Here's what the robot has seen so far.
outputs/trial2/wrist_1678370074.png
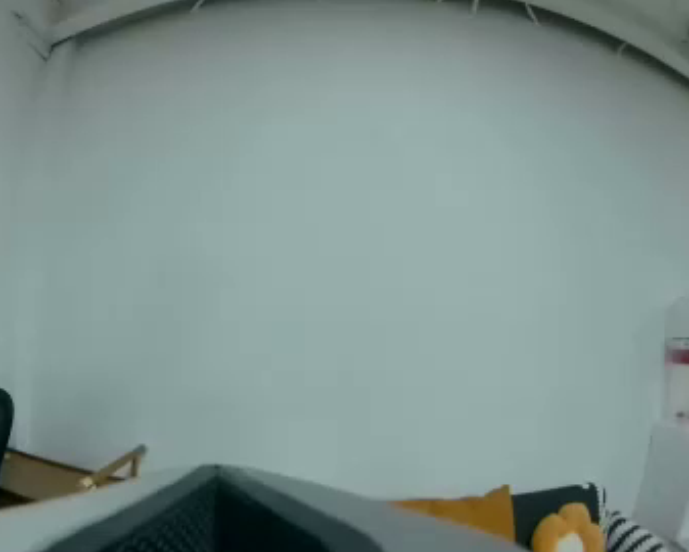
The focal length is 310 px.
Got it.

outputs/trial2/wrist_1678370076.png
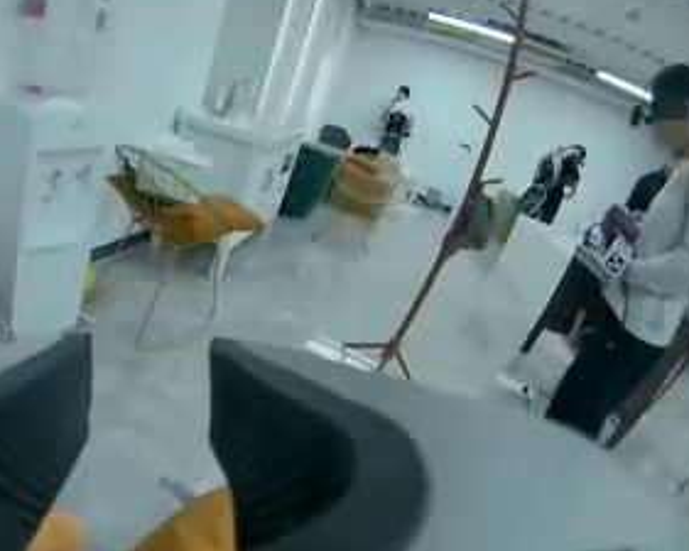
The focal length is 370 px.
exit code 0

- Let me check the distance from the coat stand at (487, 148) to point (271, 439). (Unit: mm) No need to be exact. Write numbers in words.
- one thousand four hundred eighty-two millimetres
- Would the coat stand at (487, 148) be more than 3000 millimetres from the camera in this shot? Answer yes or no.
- no
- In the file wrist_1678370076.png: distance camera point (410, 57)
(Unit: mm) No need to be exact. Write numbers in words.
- four thousand nine hundred twenty-eight millimetres
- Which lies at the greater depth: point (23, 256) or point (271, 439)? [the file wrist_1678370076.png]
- point (23, 256)
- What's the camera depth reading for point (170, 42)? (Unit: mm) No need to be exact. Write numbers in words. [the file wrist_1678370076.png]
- one thousand two hundred seventy-four millimetres
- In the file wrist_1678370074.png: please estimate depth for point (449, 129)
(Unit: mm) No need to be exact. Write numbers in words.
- one thousand two hundred forty-five millimetres
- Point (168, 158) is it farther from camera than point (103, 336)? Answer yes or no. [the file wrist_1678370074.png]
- yes
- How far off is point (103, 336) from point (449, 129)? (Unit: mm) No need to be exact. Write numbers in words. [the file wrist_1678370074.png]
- one thousand five hundred forty-six millimetres
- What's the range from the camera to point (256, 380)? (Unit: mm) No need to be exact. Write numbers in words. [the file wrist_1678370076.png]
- eighty-seven millimetres
